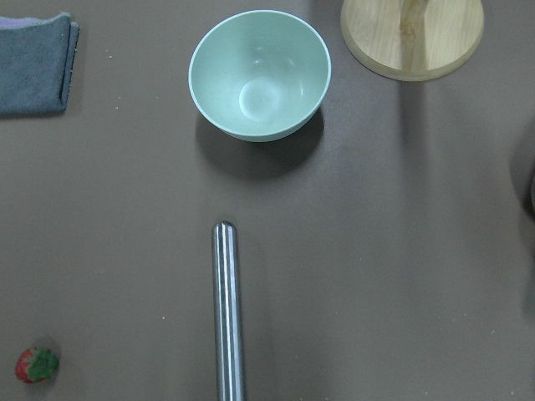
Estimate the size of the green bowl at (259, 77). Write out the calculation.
Physical span ≈ 13.2 cm
Opposite edges: (211, 122), (309, 25)
Span in the image = √((309 − 211)² + (122 − 25)²) = 138 px
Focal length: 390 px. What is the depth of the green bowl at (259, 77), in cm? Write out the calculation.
Distance = focal length × physical span ÷ span in the image = 390 × 13.2 ÷ 138 = 37.3 cm
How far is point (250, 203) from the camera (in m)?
0.387
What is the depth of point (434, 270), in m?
0.354
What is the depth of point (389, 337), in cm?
34.3
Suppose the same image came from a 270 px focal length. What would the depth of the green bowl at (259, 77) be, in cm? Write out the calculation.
Distance = focal length × physical span ÷ span in the image = 270 × 13.2 ÷ 138 = 25.8 cm
